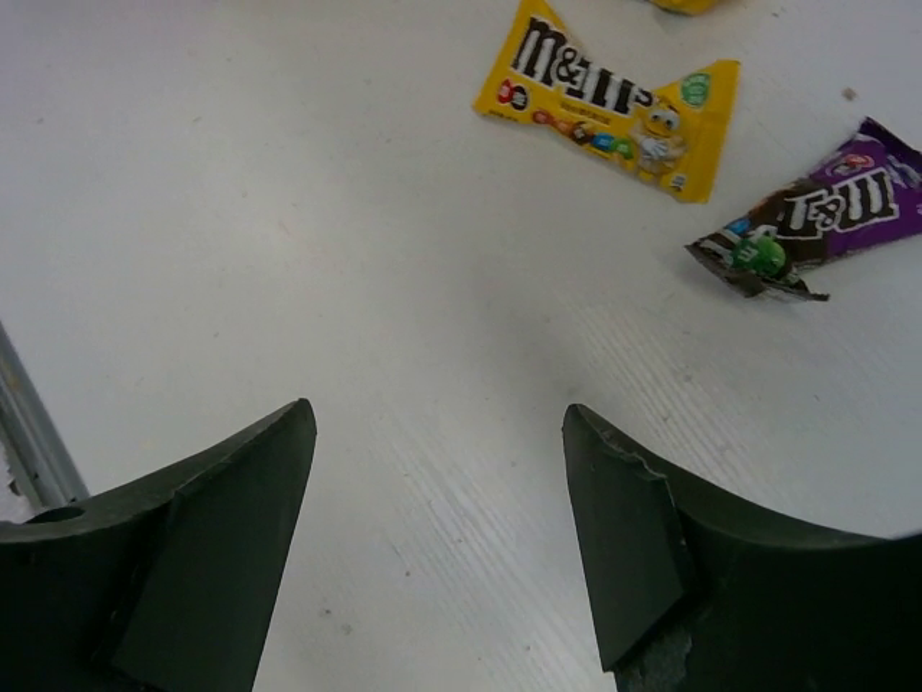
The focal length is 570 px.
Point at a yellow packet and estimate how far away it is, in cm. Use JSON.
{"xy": [664, 133], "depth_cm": 26.6}
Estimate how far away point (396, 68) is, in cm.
33.5
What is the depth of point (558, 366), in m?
0.295
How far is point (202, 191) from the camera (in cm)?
36.2
